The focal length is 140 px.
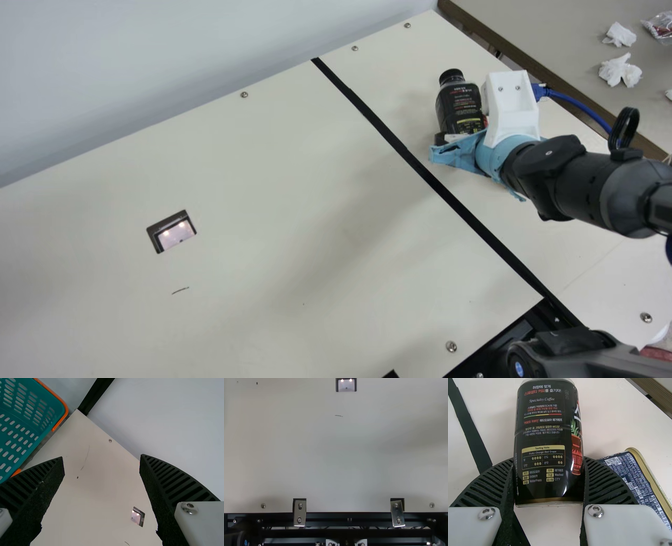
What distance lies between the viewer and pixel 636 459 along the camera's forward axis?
0.143 meters

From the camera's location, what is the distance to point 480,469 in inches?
7.49

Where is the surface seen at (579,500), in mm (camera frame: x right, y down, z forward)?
(14, 28, 99)

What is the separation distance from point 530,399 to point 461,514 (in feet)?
0.291

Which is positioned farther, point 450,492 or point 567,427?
point 450,492

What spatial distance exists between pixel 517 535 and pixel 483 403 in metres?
0.222

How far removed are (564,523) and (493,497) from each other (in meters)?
0.116

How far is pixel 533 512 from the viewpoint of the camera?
17.2cm

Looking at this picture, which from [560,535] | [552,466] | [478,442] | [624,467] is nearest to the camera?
[552,466]

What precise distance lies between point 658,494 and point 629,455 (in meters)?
0.047

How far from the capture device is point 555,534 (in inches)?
6.48

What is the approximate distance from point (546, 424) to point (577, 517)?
126 mm

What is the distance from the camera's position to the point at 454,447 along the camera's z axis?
20.3 cm

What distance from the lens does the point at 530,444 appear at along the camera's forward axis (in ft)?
0.330

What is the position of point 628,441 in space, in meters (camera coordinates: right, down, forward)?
(0.112, -0.033, 0.224)

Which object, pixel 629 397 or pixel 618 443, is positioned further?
pixel 629 397

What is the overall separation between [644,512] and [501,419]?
0.763 feet

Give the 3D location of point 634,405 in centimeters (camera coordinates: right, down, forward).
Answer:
(14.0, -10.7, 25.7)

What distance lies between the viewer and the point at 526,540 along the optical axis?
160 mm

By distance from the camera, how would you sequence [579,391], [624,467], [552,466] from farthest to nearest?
[579,391] > [624,467] > [552,466]

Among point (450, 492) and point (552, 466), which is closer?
point (552, 466)

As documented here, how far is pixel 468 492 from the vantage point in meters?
0.079

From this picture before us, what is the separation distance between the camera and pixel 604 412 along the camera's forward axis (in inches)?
9.65
